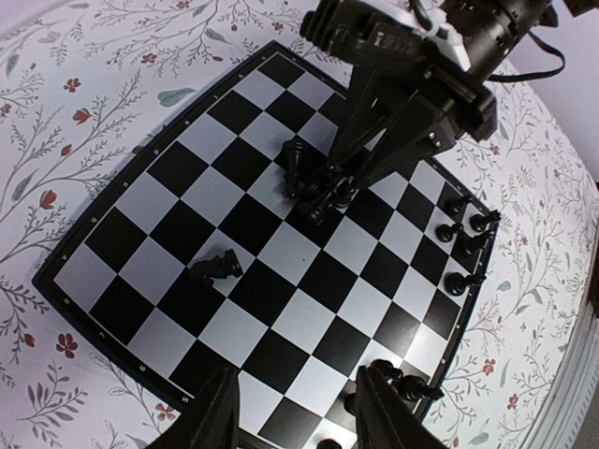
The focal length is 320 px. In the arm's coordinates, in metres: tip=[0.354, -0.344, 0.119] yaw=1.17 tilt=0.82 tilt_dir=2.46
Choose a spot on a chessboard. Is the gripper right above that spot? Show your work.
Chessboard: at (333, 296)
Going straight down, the gripper lands at: (253, 354)
Offset right in the image ~ 0.053 m
Offset up in the image ~ 0.038 m
Image right, in the arm's axes = (cos(yaw), sin(yaw)) = (cos(1.17), sin(1.17)) = (0.390, 0.921)
Image up, in the arm's axes = (-sin(yaw), cos(yaw)) = (-0.921, 0.390)
Move = offset right * image right + offset up * image up = 0.053 * (0.390, 0.921) + 0.038 * (-0.921, 0.390) = (-0.014, 0.064) m
Goal = tip + move = (0.354, -0.344) + (-0.014, 0.064) = (0.340, -0.280) m
Distance to move = sqrt((-0.014)**2 + 0.064**2) = 0.066 m
Lined up (within 0.02 m)? 0.066 >= 0.02, so no
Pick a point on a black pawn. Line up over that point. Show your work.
Black pawn: at (479, 222)
Going straight down, the gripper lands at: (253, 354)
Offset right in the image ~ 0.198 m
Offset up in the image ~ 0.100 m
Image right, in the arm's axes = (cos(yaw), sin(yaw)) = (cos(1.17), sin(1.17)) = (0.390, 0.921)
Image up, in the arm's axes = (-sin(yaw), cos(yaw)) = (-0.921, 0.390)
Move = offset right * image right + offset up * image up = 0.198 * (0.390, 0.921) + 0.100 * (-0.921, 0.390) = (-0.015, 0.221) m
Goal = tip + move = (0.354, -0.344) + (-0.015, 0.221) = (0.339, -0.123) m
Distance to move = sqrt((-0.015)**2 + 0.221**2) = 0.222 m
Lined up before moving (within 0.02 m)? 0.222 >= 0.02, so no
